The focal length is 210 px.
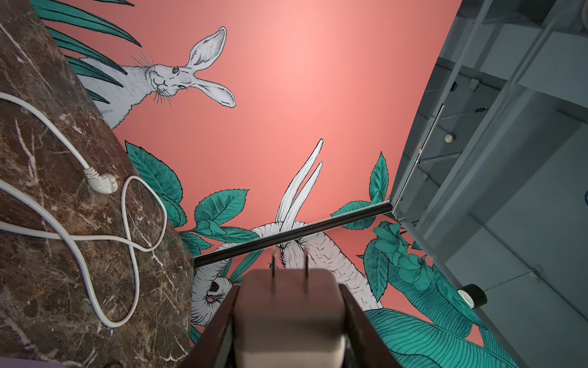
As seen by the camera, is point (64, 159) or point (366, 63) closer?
point (64, 159)

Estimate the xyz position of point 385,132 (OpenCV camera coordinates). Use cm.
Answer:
(36.3, -16.4, 77.5)

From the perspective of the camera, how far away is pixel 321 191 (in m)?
0.875

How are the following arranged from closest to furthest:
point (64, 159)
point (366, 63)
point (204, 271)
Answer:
point (64, 159) < point (366, 63) < point (204, 271)

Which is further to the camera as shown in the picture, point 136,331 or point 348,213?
point 348,213

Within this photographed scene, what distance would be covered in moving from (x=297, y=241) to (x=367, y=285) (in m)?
0.331

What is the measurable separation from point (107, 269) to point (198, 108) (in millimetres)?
367

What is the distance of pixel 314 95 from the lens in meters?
0.596

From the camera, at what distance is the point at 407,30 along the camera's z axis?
1.830 ft

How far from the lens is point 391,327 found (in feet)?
2.288

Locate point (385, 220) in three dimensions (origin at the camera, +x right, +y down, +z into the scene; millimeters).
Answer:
(474, 194, 1009)

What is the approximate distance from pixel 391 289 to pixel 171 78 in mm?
948

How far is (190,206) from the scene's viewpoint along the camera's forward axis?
711 millimetres

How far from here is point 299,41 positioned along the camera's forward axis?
1.619 feet

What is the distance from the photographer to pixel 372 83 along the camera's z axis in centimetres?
62.9

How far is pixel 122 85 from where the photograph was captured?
0.445m

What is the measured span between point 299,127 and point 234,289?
596 mm

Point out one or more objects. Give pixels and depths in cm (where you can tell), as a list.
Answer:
- adapter [288, 319]: 7.1 cm
- grey ceiling [524, 159]
